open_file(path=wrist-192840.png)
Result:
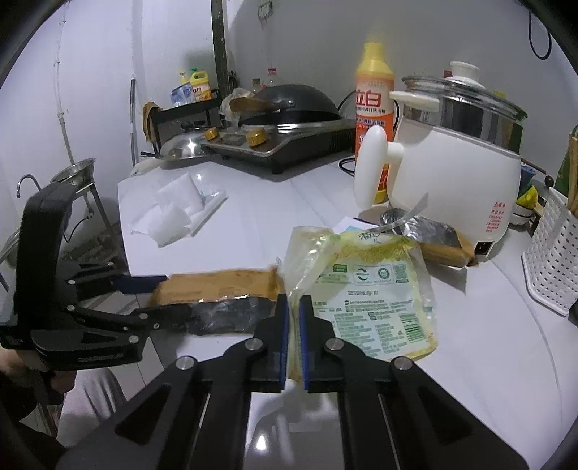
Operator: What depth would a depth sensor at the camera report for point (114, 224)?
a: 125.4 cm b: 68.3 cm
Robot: a
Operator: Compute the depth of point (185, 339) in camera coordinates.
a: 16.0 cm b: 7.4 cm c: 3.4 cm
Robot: a
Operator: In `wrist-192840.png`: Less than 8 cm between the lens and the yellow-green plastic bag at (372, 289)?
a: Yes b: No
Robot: b
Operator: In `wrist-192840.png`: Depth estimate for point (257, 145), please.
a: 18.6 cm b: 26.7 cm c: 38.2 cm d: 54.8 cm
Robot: c
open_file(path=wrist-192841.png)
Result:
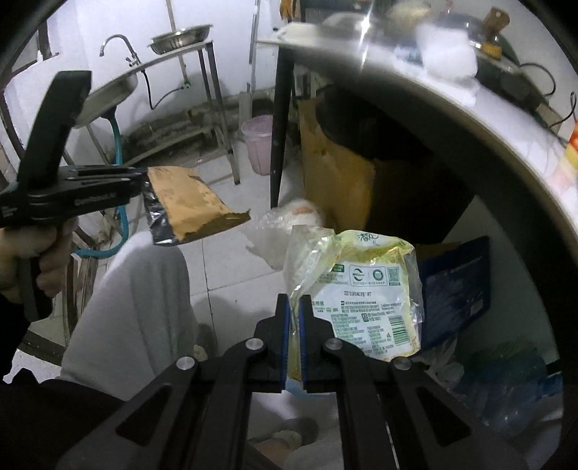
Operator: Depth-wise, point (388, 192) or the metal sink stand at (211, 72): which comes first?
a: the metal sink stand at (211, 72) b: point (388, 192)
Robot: b
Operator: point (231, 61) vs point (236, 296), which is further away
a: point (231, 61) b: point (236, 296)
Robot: a
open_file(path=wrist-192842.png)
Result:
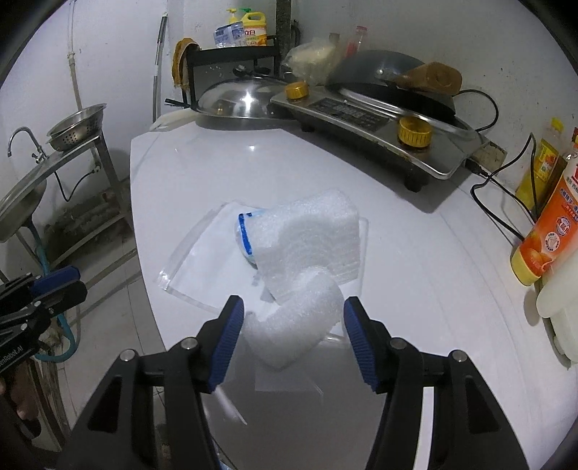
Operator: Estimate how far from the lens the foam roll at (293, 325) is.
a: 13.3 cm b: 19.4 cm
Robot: a
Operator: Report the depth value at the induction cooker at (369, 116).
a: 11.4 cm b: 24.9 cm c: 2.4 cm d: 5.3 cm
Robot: b
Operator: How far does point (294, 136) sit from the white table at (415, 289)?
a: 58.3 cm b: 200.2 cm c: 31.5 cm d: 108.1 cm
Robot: c
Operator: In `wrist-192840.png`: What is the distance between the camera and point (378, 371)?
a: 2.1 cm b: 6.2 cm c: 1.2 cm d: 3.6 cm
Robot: b
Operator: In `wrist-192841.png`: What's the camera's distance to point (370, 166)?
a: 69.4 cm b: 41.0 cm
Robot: b
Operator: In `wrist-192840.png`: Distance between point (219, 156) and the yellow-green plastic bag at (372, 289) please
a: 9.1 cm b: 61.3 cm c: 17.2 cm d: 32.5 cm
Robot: b
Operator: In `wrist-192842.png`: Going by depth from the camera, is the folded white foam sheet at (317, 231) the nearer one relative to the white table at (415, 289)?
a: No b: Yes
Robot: b
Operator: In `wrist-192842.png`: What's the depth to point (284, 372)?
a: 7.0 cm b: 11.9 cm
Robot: b
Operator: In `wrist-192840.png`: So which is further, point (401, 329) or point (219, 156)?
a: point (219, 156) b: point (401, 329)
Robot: a
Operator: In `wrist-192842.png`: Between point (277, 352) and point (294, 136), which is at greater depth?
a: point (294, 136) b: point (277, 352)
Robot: a
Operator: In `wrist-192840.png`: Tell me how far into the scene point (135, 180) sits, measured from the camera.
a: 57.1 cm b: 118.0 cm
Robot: a
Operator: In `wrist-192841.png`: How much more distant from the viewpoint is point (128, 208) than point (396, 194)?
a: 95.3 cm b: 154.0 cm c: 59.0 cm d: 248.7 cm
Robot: c
